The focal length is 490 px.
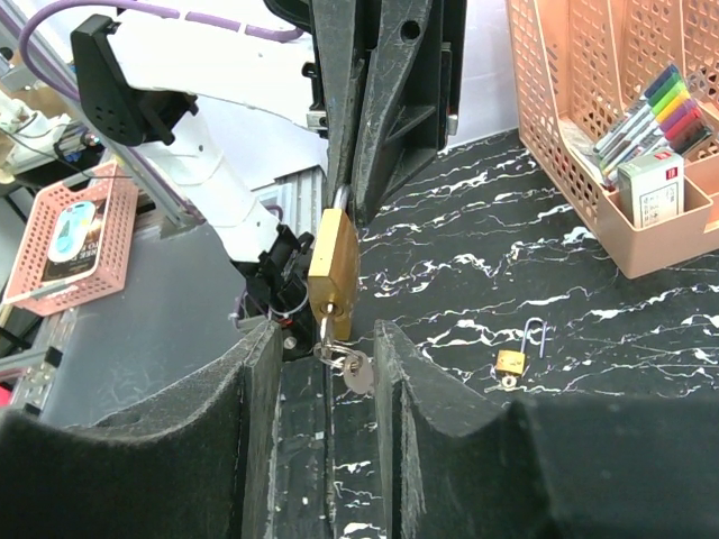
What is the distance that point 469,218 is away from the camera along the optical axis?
73.1 centimetres

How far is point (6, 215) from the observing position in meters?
2.43

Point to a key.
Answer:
[327, 332]

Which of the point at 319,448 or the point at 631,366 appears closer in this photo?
the point at 631,366

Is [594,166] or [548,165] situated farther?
[548,165]

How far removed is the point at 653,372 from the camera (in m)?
0.52

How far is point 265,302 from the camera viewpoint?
69.8 cm

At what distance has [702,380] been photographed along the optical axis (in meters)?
0.49

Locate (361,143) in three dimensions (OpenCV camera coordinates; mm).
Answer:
(1, -50, 195)

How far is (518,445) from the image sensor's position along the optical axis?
3.7 cm

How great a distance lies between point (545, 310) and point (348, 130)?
47.5 cm

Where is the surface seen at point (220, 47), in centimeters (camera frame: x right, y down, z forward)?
(-10.7, -17.1, 37.4)

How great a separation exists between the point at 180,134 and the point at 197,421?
0.46 meters

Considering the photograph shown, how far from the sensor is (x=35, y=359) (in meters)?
0.84

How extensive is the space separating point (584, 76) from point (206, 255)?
26.62 inches

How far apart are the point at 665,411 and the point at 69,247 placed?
108.8cm

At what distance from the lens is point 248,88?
382 mm

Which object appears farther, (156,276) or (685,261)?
(156,276)
